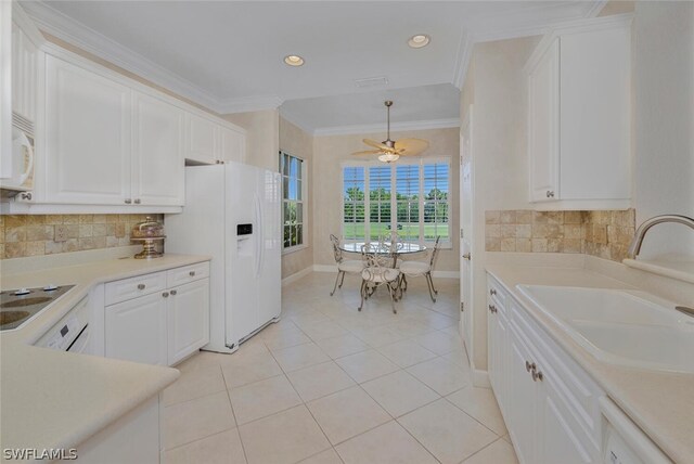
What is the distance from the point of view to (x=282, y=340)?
118 inches

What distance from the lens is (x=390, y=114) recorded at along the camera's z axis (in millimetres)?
5062

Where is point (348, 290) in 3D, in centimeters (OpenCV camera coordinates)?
(3, 98, 495)

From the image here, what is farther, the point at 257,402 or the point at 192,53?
the point at 192,53

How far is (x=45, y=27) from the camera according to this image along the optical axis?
2.06 meters

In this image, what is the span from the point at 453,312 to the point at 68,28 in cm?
457

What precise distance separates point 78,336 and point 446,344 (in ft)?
9.13

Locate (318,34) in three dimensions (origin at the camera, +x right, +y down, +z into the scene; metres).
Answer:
(-0.23, -1.60, 2.38)

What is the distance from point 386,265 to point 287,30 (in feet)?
9.98

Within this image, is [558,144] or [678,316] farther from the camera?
[558,144]

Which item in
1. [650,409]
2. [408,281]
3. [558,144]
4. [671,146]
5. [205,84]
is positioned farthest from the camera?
[408,281]

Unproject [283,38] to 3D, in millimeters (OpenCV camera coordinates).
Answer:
(-525, -1603, 2436)

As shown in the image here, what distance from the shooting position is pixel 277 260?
11.3 feet

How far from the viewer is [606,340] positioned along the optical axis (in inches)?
46.4

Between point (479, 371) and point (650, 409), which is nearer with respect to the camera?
point (650, 409)

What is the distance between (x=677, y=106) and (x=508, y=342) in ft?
4.57

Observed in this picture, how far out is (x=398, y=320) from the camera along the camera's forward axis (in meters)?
3.56

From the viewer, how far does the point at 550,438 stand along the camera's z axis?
3.44 ft

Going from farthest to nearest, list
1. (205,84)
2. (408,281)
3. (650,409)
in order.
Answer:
(408,281) → (205,84) → (650,409)

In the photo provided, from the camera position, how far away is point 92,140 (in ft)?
6.81

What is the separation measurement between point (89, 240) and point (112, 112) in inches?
40.4

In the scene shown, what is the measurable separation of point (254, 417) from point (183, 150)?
7.80 ft

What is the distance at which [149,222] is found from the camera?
263 cm
